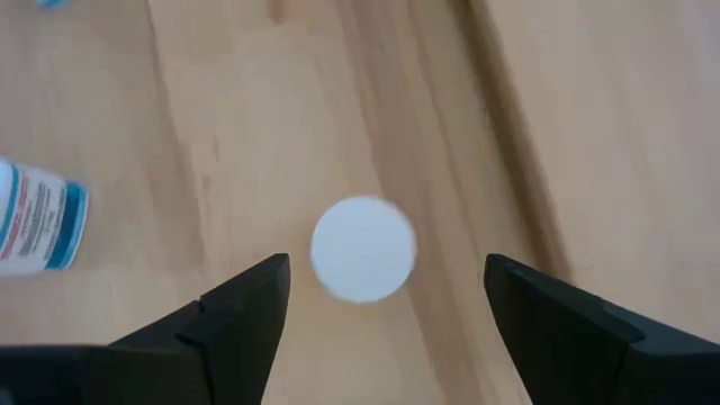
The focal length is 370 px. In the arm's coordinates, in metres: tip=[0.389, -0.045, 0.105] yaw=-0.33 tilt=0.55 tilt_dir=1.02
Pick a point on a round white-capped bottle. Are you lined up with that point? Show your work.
Round white-capped bottle: at (362, 248)
Where the gripper would land: (369, 269)
Error right in the image ≈ -0.003 m
Error up in the image ≈ 0.009 m
Image right, in the arm's axes = (cos(yaw), sin(yaw)) = (cos(-0.33), sin(-0.33)) = (0.946, -0.324)
Image up, in the arm's axes = (-sin(yaw), cos(yaw)) = (0.324, 0.946)
Move = error right × image right + error up × image up = -0.003 × (0.946, -0.324) + 0.009 × (0.324, 0.946) = (0.000, 0.009) m
Goal = tip + move = (0.389, -0.045) + (0.000, 0.009) = (0.389, -0.036) m
Distance to move = √(0.000² + 0.009²) = 0.009 m
Lined up (within 0.02 m)? 0.009 < 0.02, so yes
